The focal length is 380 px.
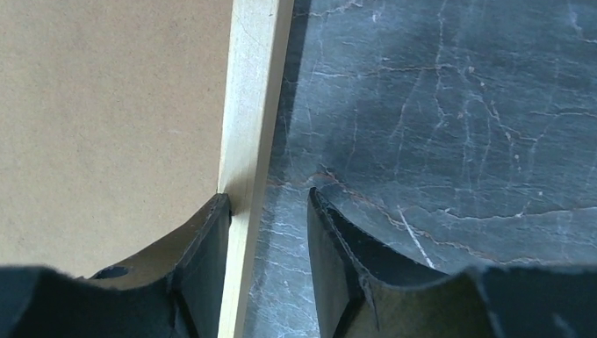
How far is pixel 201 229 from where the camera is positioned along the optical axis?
99 millimetres

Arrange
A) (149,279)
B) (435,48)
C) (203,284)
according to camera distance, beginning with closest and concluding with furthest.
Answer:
(149,279), (203,284), (435,48)

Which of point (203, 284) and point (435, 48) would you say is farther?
point (435, 48)

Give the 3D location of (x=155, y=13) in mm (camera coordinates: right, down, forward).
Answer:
(-52, -57, 134)

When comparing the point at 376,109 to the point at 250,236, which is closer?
the point at 376,109

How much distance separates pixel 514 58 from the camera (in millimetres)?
113

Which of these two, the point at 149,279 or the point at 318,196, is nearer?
the point at 149,279

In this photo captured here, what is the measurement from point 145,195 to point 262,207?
0.059m

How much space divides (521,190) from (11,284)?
5.47 inches

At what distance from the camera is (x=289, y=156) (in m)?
0.151

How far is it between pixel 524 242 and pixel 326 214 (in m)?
0.075

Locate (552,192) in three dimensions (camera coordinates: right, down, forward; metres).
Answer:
(0.081, 0.007, 0.127)

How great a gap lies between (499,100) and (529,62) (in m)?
0.013

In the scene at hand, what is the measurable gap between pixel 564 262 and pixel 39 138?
0.231 meters

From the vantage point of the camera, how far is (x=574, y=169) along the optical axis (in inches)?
4.80

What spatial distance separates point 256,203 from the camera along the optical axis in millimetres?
160

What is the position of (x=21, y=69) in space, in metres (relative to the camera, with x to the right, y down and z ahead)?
(-0.129, -0.046, 0.165)

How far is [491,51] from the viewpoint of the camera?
114 mm

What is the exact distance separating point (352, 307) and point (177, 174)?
119 millimetres

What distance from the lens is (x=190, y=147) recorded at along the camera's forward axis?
15.7 centimetres

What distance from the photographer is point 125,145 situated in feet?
0.547

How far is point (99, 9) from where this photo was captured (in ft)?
0.458

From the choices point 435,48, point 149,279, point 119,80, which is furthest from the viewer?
point 119,80
